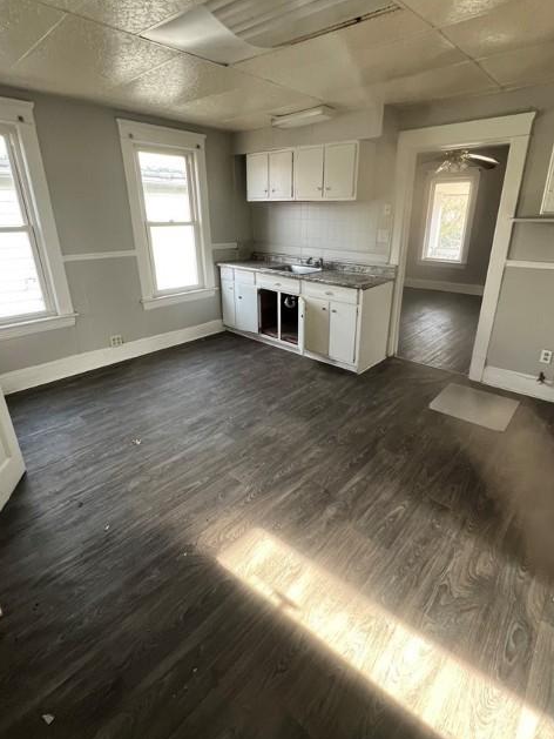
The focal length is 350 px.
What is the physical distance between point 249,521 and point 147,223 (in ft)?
10.8

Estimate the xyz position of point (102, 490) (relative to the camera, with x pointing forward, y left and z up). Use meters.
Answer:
(2.23, 1.04, -0.72)

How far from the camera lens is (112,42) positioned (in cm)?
195

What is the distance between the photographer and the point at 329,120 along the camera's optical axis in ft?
11.0

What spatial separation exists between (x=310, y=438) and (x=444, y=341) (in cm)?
269

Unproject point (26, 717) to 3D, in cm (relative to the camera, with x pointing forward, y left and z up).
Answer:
(127, 82, -114)

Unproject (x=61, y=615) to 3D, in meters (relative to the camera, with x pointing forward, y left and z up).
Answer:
(1.58, 0.89, -1.02)

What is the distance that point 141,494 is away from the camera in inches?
86.3

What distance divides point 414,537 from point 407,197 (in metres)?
2.99

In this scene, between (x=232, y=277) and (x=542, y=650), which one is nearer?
(x=542, y=650)

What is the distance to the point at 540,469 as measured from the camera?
2285 mm

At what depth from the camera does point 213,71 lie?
2.31 m

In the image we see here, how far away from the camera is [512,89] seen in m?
2.55

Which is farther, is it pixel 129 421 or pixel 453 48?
pixel 129 421

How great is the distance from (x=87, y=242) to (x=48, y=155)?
2.47ft

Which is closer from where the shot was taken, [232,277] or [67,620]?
[67,620]

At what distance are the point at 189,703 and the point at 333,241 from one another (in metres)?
3.86

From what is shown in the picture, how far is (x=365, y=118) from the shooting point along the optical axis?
308 cm

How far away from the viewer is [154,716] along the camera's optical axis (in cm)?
127

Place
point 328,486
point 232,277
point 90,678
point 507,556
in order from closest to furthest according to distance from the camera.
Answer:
point 90,678 → point 507,556 → point 328,486 → point 232,277

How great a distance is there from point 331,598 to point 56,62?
11.4ft

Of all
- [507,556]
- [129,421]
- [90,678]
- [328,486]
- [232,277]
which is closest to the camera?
[90,678]

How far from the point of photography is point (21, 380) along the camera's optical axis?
3.37 m
